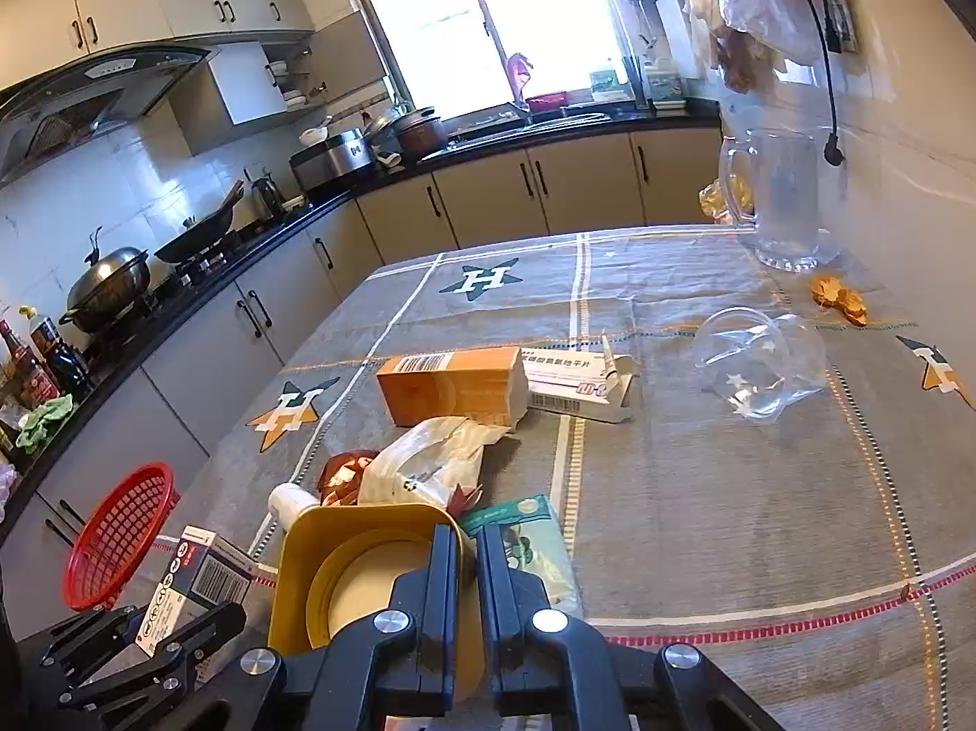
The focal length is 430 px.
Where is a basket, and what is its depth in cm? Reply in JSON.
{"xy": [111, 545], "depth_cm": 40.3}
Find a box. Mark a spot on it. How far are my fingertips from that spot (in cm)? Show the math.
Where the fingertips would meet: at (462, 542), depth ≈ 12.9 cm
Box: at (480, 385), depth ≈ 28.3 cm
Ahead = object depth - fingertip depth = 28.3 - 12.9 = 15.4 cm
Right of the fingertips ≈ 1.3 cm
Down from the fingertips ≈ -6.3 cm
Distance = sqrt(ahead^2 + right^2 + down^2) = sqrt(15.4^2 + 1.3^2 + (-6.3)^2) = 16.7 cm
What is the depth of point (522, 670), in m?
0.07
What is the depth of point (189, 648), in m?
0.14
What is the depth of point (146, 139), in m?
1.08
